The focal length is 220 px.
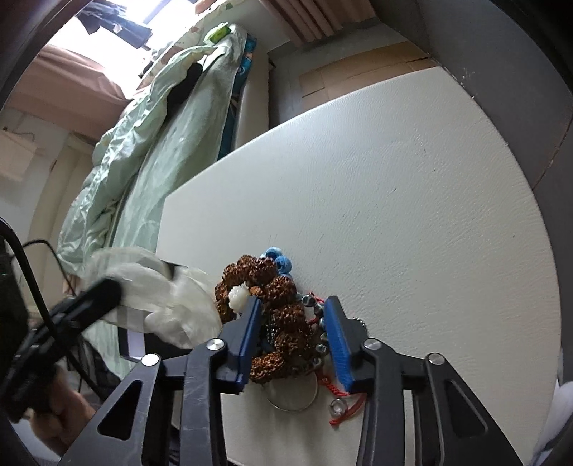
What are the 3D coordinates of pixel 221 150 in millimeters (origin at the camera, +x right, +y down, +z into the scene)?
(-180, -253, 523)

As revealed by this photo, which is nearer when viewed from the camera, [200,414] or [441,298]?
[200,414]

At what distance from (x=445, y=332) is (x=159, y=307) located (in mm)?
169

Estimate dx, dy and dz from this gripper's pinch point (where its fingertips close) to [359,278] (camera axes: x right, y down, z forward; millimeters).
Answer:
(44, -16, 9)

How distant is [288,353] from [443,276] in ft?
0.342

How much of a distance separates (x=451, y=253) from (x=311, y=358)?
0.109m

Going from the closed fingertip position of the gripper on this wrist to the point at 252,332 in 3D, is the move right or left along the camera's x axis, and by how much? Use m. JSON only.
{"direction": "left", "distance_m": 0.017}

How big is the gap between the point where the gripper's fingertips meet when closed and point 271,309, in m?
0.013

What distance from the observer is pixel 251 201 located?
21.2 cm

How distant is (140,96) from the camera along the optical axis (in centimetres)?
81.0

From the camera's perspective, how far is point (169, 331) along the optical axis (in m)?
0.114

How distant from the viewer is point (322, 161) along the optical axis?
177 millimetres

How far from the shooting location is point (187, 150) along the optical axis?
411mm

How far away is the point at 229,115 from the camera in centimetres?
59.0

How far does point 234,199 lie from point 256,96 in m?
0.783

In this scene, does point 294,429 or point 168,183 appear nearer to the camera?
point 294,429

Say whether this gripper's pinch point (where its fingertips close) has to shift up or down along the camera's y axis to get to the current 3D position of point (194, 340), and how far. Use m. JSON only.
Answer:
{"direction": "down", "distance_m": 0.022}

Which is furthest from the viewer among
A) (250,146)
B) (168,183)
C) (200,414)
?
(168,183)

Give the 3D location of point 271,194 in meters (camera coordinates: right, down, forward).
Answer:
(-0.016, -0.048, 0.199)

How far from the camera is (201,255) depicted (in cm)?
23.5

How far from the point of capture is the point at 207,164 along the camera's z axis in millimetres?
457

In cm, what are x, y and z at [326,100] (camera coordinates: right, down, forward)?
(16.4, -64.2, 81.0)

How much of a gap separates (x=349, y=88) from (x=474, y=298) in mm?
1000

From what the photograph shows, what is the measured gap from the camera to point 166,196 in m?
0.363

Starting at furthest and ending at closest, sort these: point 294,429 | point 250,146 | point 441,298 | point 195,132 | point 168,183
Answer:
point 195,132 → point 168,183 → point 250,146 → point 294,429 → point 441,298

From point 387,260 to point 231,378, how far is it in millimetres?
111

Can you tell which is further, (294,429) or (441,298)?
(294,429)
